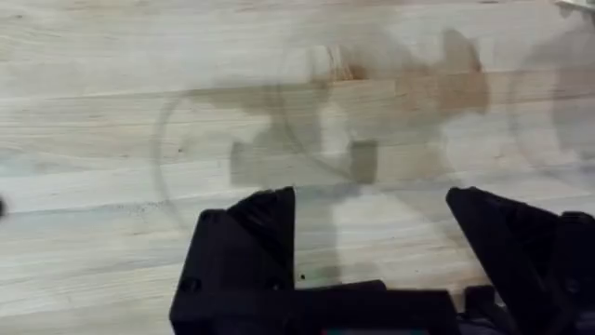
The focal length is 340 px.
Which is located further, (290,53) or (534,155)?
(534,155)

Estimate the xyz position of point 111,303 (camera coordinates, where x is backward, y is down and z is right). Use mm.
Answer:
(-462, 181, -251)

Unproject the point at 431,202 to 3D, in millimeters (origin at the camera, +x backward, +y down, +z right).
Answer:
(-490, 46, 198)

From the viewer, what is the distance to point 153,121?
431 mm

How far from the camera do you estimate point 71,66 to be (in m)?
0.41

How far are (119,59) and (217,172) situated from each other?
0.597 ft

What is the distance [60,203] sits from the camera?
1.426 ft

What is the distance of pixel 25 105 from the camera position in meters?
0.41

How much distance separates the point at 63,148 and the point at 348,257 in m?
0.40

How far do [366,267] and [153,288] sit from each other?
301mm

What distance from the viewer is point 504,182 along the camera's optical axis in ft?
1.63

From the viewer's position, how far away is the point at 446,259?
19.94 inches

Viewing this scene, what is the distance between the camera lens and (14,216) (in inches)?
16.98

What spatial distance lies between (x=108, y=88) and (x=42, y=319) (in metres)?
0.32

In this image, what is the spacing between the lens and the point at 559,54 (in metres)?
0.48

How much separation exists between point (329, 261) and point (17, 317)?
42.6 cm

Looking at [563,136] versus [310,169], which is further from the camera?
[563,136]

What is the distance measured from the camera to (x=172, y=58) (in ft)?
1.38

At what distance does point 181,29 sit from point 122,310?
15.02 inches

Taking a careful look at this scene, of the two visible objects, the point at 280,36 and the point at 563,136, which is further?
the point at 563,136

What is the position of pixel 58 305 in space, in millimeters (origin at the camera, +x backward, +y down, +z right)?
(-454, 181, -318)
